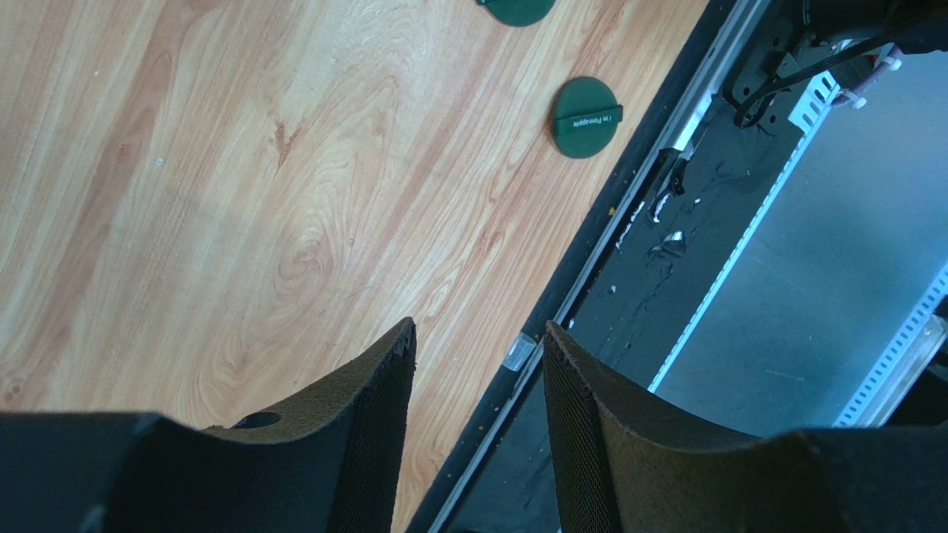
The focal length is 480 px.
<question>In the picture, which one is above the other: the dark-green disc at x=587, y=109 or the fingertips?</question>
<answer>the dark-green disc at x=587, y=109</answer>
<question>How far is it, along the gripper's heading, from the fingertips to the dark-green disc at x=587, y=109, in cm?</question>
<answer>~20.3 centimetres</answer>
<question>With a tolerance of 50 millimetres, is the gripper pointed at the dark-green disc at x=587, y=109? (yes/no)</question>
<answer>no</answer>
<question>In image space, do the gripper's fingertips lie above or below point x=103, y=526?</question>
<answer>above</answer>
